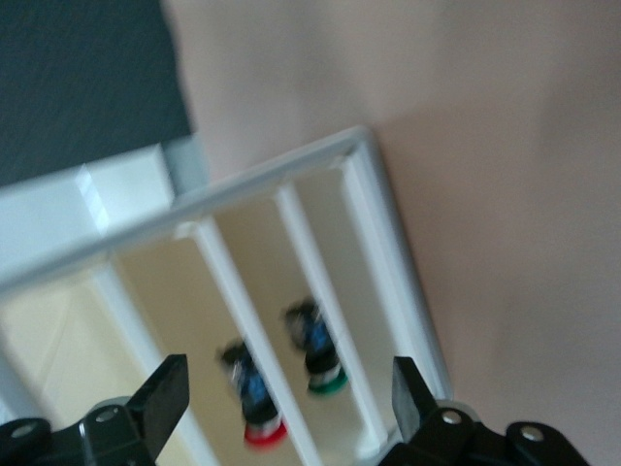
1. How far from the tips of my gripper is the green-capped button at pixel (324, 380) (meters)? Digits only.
0.177
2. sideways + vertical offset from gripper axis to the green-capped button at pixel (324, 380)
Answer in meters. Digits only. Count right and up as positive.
0.020, -0.077
